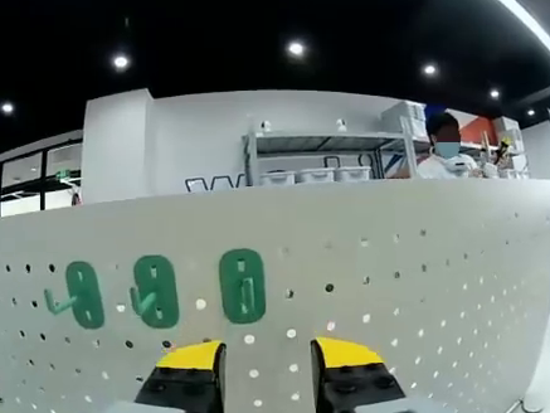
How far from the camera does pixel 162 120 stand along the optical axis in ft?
8.306

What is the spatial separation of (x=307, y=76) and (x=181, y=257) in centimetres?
310.9

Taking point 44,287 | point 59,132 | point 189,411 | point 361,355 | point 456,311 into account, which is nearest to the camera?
point 189,411

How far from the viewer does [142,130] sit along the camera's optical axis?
2225 mm

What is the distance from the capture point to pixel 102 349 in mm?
128

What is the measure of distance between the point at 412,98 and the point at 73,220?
158.08 inches

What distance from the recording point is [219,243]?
0.480ft

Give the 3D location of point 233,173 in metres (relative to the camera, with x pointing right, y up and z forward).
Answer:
(-0.410, 0.332, 2.609)

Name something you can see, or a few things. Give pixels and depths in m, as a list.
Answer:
- masked person [446,155]: 1.350 m
- white perforated mounting plate [407,275]: 0.165 m

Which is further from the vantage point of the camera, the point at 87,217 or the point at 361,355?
the point at 87,217

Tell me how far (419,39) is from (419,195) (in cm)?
320.9

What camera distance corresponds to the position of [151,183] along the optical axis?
2.368 meters

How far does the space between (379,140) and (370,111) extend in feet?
2.458

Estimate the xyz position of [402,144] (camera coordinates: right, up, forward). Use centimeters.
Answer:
(134.4, 66.5, 253.7)

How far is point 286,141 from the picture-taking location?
2.239 m

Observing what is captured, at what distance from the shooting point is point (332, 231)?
158 mm

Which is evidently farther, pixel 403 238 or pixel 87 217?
pixel 403 238

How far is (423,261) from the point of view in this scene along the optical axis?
0.553ft
